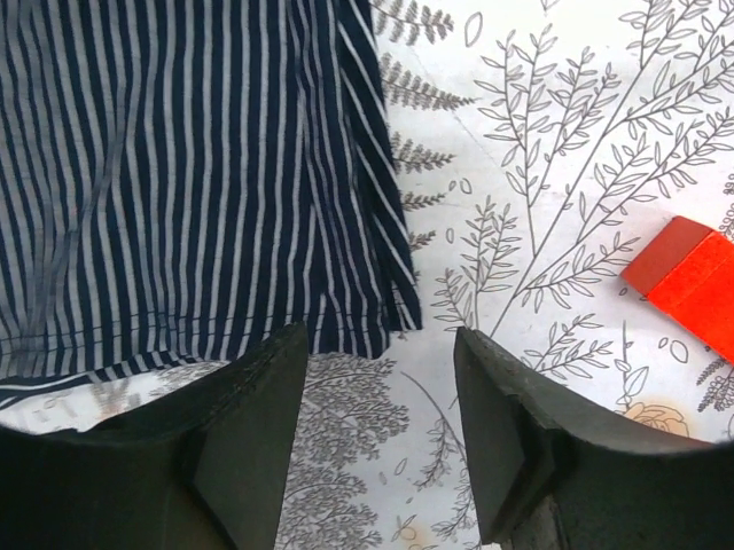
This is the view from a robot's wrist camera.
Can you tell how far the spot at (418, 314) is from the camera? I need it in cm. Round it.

17 centimetres

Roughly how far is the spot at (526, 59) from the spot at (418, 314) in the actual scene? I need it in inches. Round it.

3 inches

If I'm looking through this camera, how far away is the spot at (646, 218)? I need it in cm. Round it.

15 centimetres

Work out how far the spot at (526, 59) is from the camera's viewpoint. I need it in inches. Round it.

6 inches

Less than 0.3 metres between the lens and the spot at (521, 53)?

Yes

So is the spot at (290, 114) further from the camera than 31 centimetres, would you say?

No

